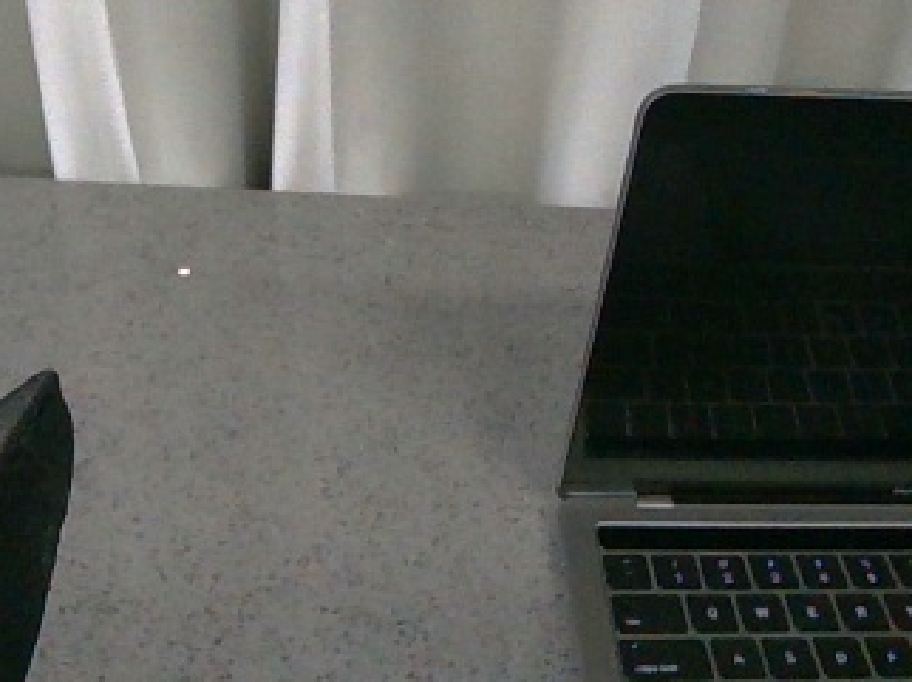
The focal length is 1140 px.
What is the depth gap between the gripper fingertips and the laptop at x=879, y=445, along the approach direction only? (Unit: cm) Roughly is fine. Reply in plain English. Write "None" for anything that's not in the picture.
25 cm in the pointing direction.

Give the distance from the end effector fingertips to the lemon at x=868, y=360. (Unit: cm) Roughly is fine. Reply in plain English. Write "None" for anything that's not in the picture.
None

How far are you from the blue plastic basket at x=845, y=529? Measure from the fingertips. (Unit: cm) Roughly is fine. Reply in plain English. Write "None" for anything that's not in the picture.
None

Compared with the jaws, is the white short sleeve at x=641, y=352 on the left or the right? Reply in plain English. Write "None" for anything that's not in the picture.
None

